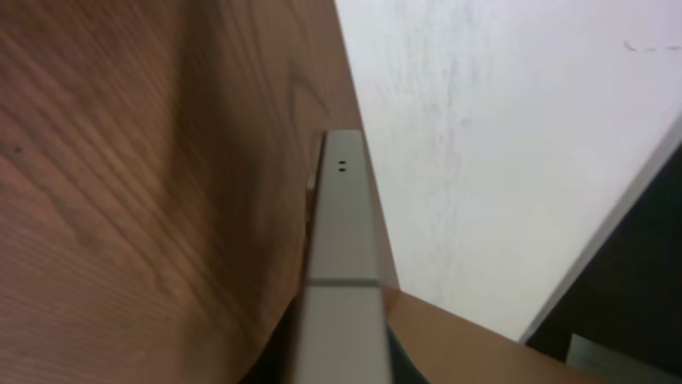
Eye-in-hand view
Can you estimate how far the surface at <11, 240> is from the surface at <63, 35>?
1) 2.5 inches
2) 9.9 inches
3) 5.0 inches
3

is the camera less than 6.5 inches away from the surface at <17, 273>
1) Yes
2) No
2

Which of these is closer to the viewer: the surface at <63, 35> or the surface at <165, 41>?
1) the surface at <165, 41>
2) the surface at <63, 35>
2

Guess how far the surface at <410, 341> is from the lens.
1) 11.8 inches
2) 6.5 inches
3) 38.6 inches
4) 21.3 inches
3

